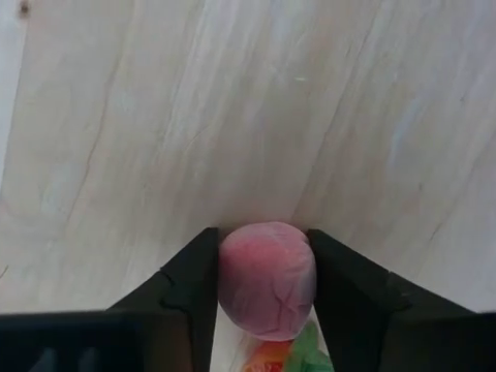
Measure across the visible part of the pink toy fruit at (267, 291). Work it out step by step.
Real span ≈ 3.2 cm
Edge pixels: (267, 222), (267, 340)
Span in pixels = 340 - 222 = 118 px
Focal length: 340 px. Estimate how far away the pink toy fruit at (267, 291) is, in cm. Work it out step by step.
Depth = focal length × real span / span in pixels = 340 × 3.2 / 118 = 9.2 cm
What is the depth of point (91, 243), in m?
0.11
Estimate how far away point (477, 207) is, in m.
0.10
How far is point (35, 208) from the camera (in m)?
0.11
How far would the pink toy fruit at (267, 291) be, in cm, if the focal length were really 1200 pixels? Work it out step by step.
Depth = focal length × real span / span in pixels = 1200 × 3.2 / 118 = 32.5 cm
